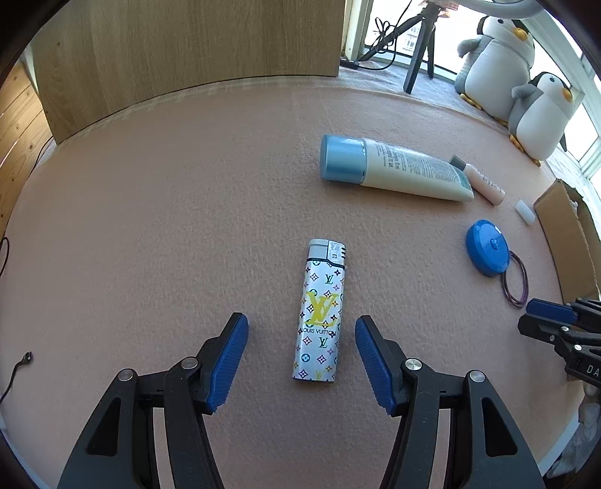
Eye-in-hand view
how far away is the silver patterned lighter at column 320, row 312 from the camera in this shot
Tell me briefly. Around 12.2 centimeters.
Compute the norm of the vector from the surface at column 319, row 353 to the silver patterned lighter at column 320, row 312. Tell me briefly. About 2.2 centimeters, straight-line.
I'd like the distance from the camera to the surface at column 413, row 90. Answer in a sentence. I'd say 28.0 centimeters.
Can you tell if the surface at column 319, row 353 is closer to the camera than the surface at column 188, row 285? yes
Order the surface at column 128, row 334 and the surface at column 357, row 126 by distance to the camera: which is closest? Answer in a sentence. The surface at column 128, row 334 is closer to the camera.
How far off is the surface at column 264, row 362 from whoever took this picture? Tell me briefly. 11.9 centimeters from the camera.
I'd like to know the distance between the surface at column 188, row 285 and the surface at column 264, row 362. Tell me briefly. Roughly 6.7 centimeters.
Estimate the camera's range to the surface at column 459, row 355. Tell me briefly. Somewhere near 12.3 centimeters.
